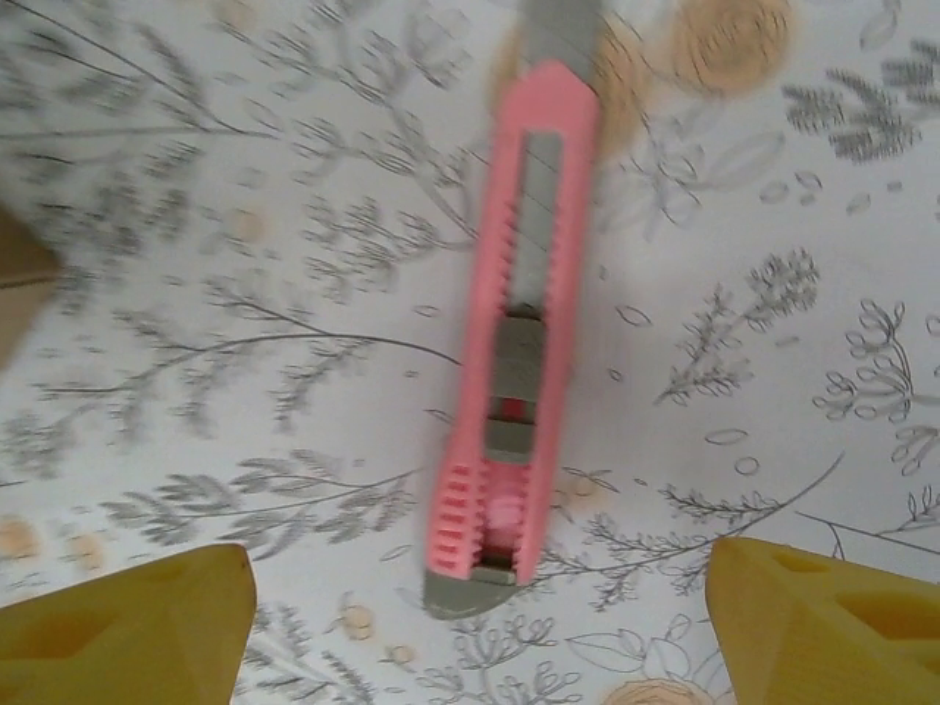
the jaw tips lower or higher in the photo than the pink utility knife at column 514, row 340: lower
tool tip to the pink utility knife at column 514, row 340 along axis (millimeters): 69
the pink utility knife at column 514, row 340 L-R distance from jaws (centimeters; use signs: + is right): 1
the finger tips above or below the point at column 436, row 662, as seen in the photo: above
